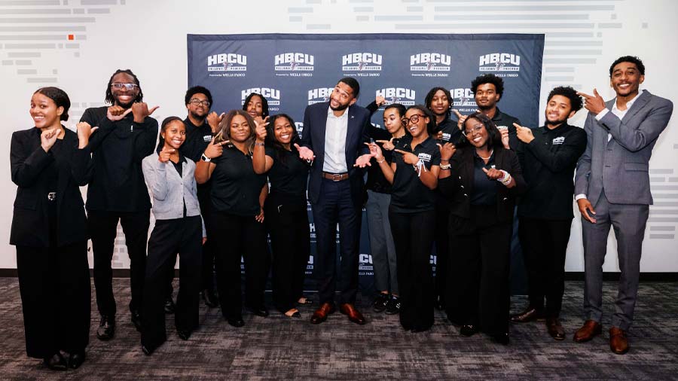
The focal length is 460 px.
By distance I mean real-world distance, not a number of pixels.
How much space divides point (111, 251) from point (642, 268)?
5481mm

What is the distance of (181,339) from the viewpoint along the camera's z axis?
3467 millimetres

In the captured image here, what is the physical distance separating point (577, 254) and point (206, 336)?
4100 millimetres

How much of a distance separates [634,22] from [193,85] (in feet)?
15.7

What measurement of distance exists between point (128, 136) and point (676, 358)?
13.8ft

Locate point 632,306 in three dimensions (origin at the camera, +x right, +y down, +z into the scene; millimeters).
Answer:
(2180, 865, 3408)

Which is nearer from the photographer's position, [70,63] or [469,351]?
[469,351]

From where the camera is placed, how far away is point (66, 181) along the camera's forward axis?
2.85 m

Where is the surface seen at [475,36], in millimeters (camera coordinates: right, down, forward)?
(1423, -1603, 4773)

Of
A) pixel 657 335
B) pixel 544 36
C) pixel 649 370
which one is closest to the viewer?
pixel 649 370

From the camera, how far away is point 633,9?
16.3ft

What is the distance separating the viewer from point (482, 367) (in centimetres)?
304

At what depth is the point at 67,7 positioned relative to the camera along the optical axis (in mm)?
5043

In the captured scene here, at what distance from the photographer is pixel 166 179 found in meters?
3.21

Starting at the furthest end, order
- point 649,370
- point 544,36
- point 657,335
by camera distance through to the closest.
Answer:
point 544,36
point 657,335
point 649,370

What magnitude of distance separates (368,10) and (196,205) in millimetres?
2925

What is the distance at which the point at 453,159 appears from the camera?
3.51m

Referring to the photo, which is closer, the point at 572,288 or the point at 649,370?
the point at 649,370

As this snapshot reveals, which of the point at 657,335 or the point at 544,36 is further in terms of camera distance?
the point at 544,36

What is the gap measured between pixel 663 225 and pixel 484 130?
3.29 m

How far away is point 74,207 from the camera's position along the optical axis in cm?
289

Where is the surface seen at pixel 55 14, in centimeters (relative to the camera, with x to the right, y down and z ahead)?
(-312, -194, 505)

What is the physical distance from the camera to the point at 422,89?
15.8 ft
